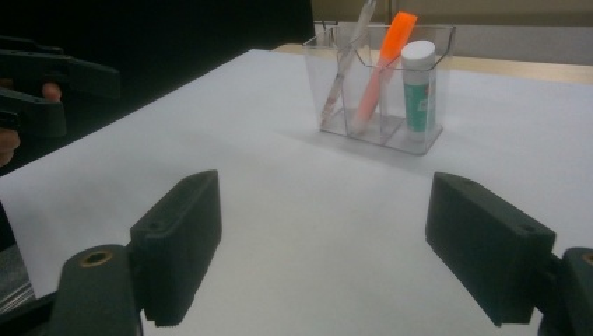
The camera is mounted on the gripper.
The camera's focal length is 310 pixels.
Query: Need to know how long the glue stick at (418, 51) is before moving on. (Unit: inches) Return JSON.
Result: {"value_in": 3.4}
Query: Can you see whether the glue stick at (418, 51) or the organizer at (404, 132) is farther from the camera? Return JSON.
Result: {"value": "organizer"}
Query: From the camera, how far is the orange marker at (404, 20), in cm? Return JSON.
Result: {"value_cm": 26.9}
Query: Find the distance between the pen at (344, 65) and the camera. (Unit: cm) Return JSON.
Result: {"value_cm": 28.1}
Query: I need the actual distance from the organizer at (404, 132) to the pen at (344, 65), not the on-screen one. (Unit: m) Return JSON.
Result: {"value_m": 0.084}
